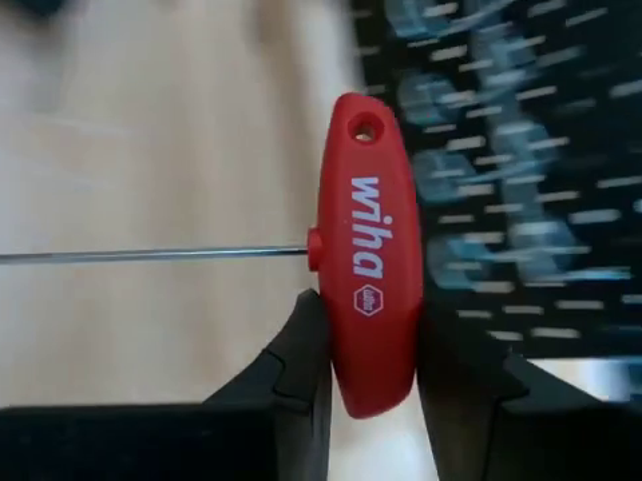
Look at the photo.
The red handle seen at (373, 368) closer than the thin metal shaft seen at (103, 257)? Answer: Yes.
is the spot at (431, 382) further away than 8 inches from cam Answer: No.
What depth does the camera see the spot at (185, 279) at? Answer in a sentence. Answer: From where the picture was taken, the spot at (185, 279) is about 7.5 inches away.
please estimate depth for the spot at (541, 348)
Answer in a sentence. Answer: In camera coordinates, the spot at (541, 348) has a depth of 8.2 inches.
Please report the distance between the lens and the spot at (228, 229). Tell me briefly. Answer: The spot at (228, 229) is at a depth of 8.4 inches.
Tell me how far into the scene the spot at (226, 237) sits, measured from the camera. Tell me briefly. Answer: The spot at (226, 237) is at a depth of 8.4 inches.
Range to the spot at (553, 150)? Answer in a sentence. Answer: The distance from the camera to the spot at (553, 150) comes out to 7.8 inches.
